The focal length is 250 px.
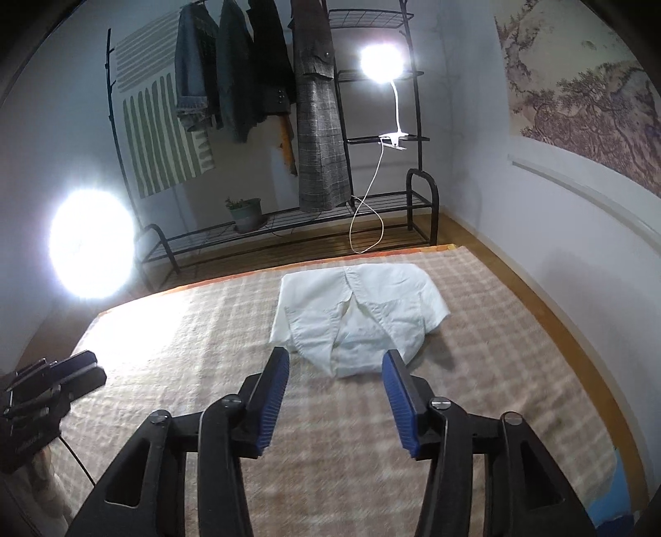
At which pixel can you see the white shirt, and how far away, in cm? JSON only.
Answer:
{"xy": [360, 314], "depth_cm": 40.9}

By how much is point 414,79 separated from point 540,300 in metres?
1.047

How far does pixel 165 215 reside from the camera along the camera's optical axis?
1.310 metres

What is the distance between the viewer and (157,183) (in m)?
0.862

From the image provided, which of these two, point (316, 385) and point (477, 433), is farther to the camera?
point (316, 385)

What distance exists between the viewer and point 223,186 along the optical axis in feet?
4.265

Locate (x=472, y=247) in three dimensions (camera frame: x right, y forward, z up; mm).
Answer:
(711, 1158, 203)

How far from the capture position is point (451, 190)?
4.556 ft

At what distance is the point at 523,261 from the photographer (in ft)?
2.889

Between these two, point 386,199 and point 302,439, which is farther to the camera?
point 386,199

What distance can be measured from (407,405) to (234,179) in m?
1.502

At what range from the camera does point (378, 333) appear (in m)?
0.375

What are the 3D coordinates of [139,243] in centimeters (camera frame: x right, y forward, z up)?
(-101.0, 102.1, 22.6)

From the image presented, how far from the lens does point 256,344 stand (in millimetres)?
392

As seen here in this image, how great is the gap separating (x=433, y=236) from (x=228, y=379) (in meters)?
1.013

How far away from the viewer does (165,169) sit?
84.0 centimetres

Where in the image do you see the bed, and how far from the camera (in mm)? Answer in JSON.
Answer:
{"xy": [515, 352], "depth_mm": 299}

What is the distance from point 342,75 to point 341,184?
457 millimetres
